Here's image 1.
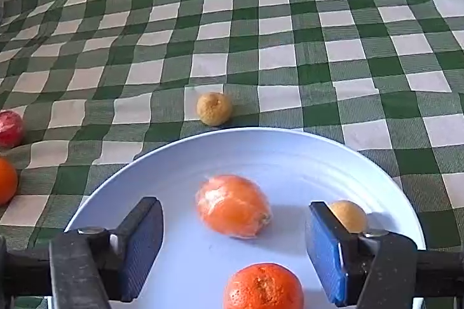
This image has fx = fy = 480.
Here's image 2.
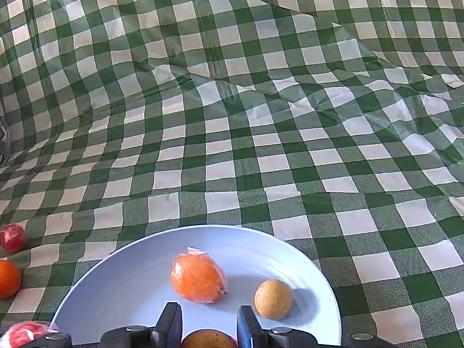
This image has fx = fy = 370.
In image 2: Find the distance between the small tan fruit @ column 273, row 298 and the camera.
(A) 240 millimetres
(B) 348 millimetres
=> (A) 240 millimetres
